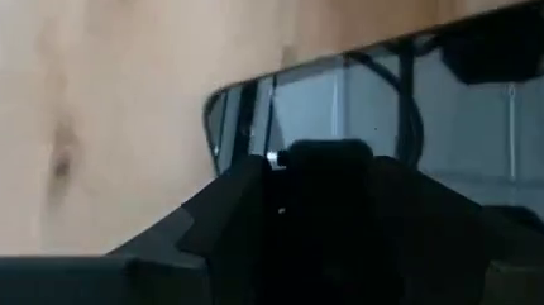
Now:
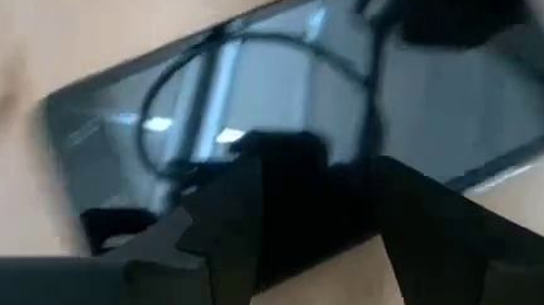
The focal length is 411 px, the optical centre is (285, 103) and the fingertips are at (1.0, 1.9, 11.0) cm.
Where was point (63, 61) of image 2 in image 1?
[113, 116]
